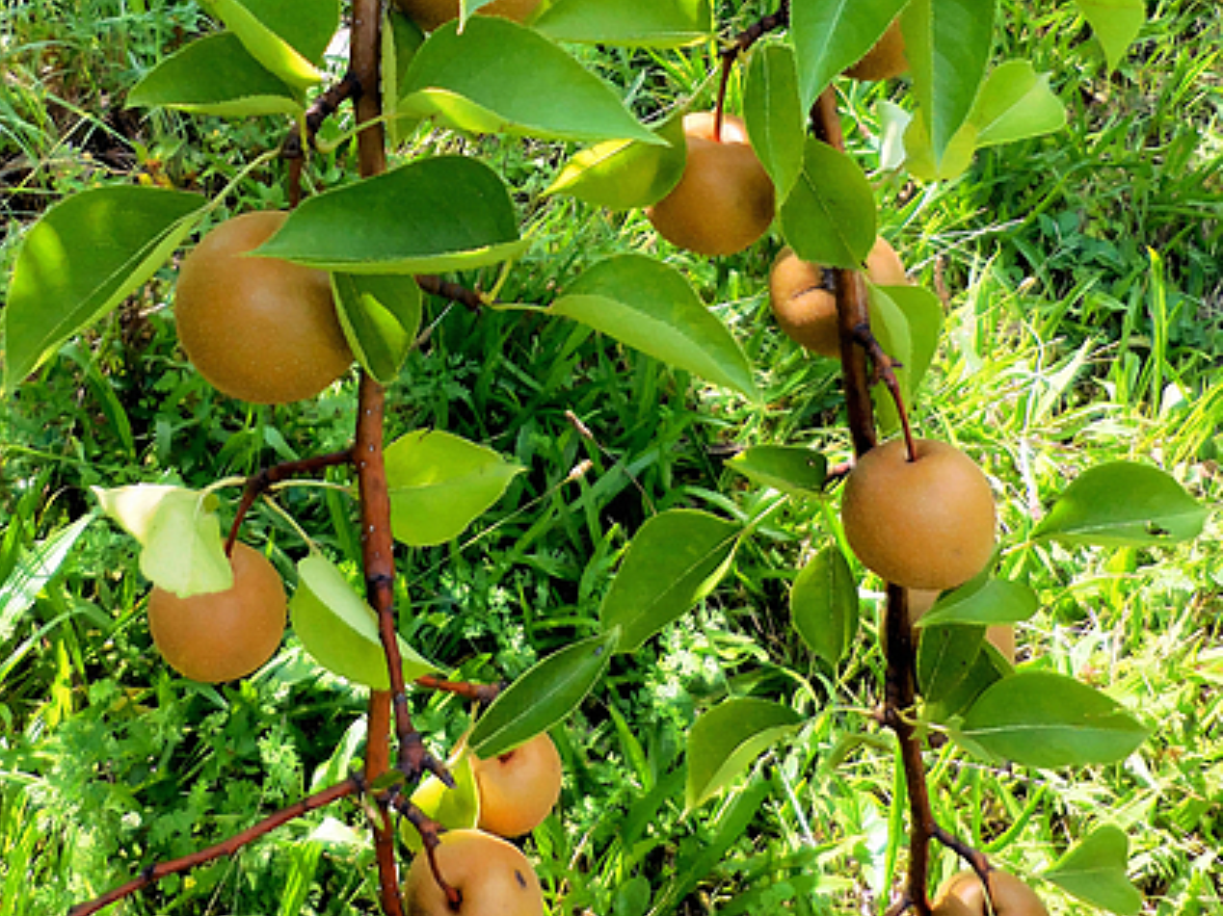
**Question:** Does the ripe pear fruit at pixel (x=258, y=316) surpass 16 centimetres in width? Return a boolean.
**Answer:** false

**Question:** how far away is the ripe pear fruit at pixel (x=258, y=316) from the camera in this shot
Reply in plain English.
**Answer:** Roughly 68.7 centimetres.

